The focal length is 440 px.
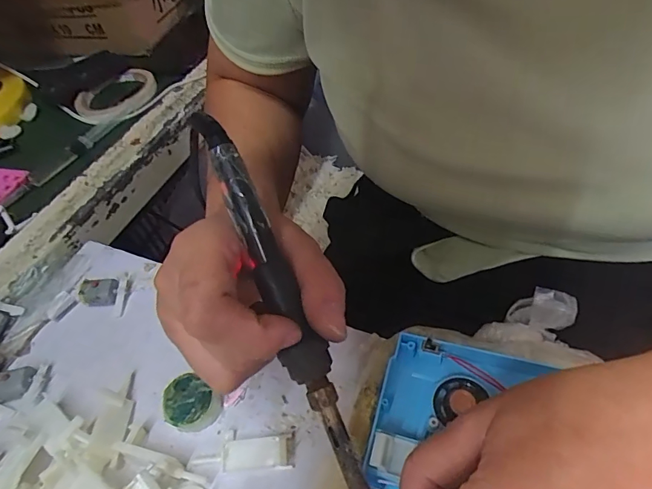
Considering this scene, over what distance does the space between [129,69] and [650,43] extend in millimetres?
565

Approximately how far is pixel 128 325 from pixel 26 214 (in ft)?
0.577

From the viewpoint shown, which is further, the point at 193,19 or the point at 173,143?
the point at 193,19

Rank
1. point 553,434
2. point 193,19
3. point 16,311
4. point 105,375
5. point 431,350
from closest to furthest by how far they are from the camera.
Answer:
1. point 553,434
2. point 431,350
3. point 105,375
4. point 16,311
5. point 193,19

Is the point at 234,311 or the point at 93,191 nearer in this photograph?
the point at 234,311

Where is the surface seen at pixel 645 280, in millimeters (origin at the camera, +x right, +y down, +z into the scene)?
(245, 28, 338)

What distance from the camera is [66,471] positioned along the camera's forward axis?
252mm

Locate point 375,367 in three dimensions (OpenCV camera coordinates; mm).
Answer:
(28, 68, 244)

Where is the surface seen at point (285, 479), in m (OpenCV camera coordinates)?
(-0.023, 0.132, 0.246)

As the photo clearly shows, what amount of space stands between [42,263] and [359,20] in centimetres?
31.3

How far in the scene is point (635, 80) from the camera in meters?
0.177

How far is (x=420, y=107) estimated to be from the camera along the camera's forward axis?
23.5 cm

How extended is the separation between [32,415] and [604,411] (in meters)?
0.309

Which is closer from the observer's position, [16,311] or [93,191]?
[16,311]

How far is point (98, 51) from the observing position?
567mm

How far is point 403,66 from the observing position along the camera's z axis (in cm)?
22.9

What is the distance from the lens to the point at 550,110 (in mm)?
199

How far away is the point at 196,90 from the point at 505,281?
0.389m

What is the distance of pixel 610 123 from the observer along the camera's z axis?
18.9cm

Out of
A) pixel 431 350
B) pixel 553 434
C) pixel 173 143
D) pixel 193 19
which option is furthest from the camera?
pixel 193 19

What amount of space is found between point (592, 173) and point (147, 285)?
12.21 inches

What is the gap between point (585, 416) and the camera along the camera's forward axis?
5.59 inches

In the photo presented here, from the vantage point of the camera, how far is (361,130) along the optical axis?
27.5 cm
